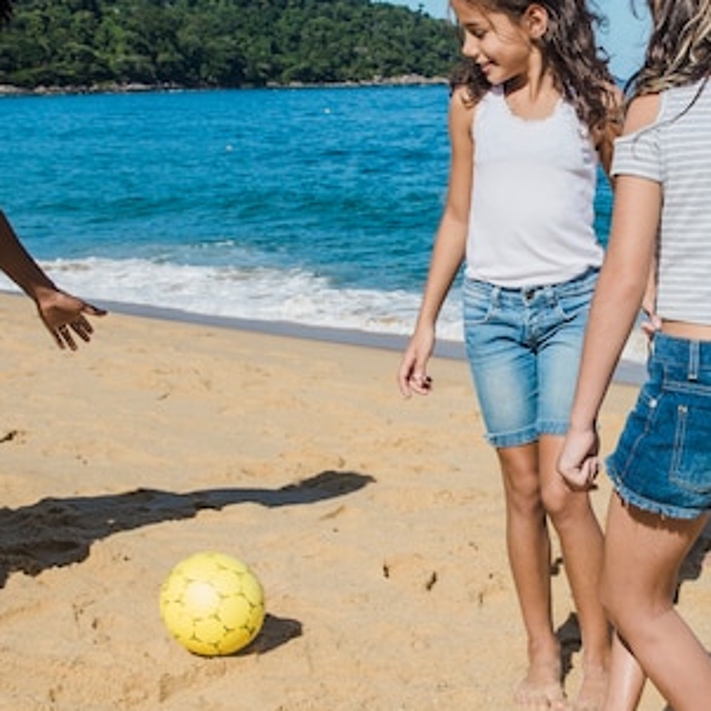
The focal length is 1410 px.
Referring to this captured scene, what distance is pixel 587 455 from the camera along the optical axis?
120 inches

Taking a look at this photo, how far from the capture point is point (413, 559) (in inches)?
201

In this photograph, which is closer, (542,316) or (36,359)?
(542,316)

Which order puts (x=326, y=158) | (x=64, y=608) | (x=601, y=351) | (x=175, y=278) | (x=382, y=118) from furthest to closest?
(x=382, y=118) > (x=326, y=158) > (x=175, y=278) > (x=64, y=608) > (x=601, y=351)

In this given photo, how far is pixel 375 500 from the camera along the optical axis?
589cm

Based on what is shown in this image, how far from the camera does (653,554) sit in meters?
3.03

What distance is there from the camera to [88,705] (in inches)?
154

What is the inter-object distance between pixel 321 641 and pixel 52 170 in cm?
3415

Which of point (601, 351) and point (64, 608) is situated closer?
point (601, 351)

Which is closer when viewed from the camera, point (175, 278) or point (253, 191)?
point (175, 278)

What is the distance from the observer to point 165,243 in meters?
20.8

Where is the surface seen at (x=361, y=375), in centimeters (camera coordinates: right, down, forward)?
(3, 12, 886)

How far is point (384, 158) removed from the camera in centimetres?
3857

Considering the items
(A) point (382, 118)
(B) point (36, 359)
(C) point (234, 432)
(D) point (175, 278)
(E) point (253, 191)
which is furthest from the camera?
(A) point (382, 118)

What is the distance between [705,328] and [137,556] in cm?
274

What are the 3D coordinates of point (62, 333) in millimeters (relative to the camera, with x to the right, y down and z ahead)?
(-1054, -81, 5031)

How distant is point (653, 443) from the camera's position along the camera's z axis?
2968 millimetres

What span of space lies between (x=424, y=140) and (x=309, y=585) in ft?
145

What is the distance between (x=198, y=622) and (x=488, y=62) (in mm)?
1810

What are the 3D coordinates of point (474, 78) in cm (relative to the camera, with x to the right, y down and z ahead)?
(33, -77, 392)

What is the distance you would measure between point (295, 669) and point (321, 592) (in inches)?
25.9

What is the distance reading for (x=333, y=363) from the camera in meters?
9.41

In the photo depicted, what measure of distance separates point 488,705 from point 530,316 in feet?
3.59
